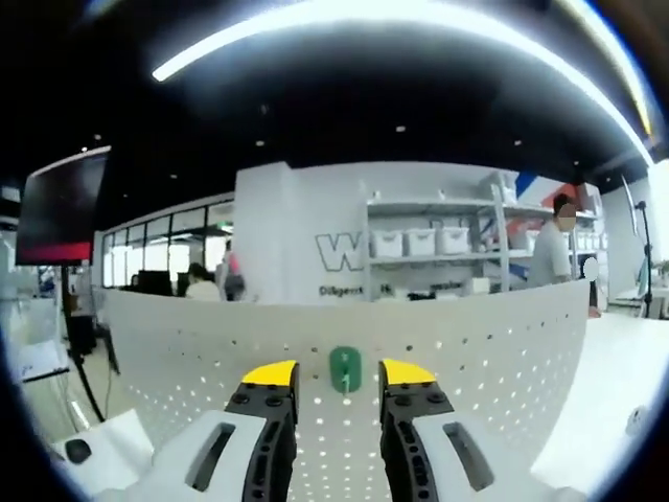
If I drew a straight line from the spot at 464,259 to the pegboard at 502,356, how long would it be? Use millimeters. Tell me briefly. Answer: Roughly 2628 mm in a straight line.
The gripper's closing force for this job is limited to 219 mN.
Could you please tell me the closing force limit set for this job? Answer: The closing force limit is 219 mN.
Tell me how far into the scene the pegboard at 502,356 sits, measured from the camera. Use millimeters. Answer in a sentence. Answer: The pegboard at 502,356 sits about 153 mm away.
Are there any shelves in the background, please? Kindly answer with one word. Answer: Yes
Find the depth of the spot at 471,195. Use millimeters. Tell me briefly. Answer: About 2501 mm from the camera.
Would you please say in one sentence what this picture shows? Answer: It shows a wide-angle view from a gripper facing a white perforated panel in a busy indoor workspace.
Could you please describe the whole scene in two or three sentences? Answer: A gripper with two yellow-tipped jaws faces a white perforated panel with a small green object between the jaws. Behind the panel is a bright indoor workspace with shelves of white bins, a few people and a screen on a stand. Long strip lights run across the dark ceiling.
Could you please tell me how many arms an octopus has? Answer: An octopus has eight arms.
